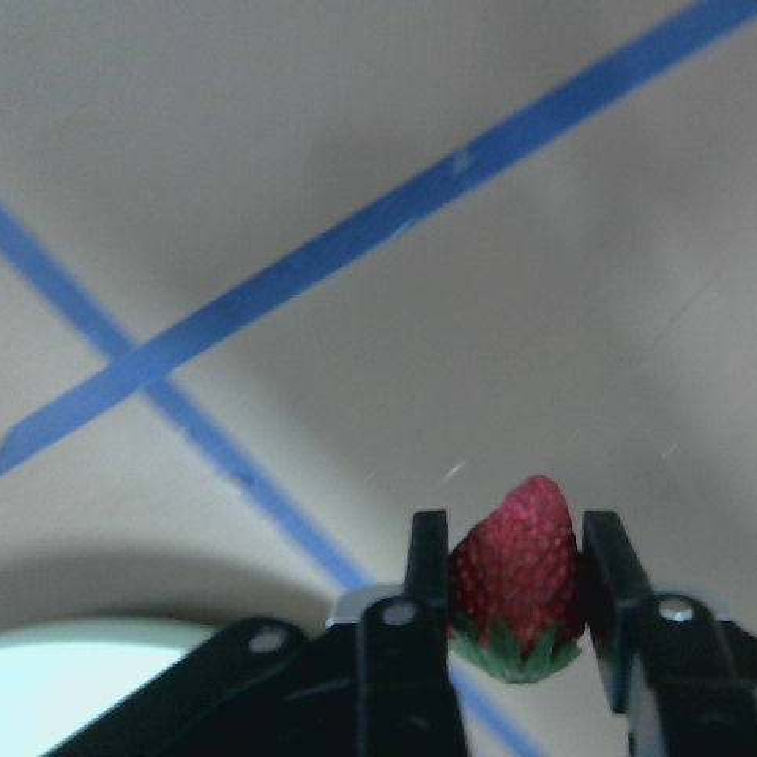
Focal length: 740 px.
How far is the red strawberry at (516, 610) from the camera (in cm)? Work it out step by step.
Physical size ~ 3.6 cm
Opposite edges: (510, 492), (520, 681)
Size in the image = sqrt((520 - 510)**2 + (681 - 492)**2) = 189 px
Distance from the camera = focal length * physical size / size in the image = 740 * 3.6 / 189 = 14.1 cm
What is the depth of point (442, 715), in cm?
8.2
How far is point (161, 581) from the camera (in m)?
0.22
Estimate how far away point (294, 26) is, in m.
0.15
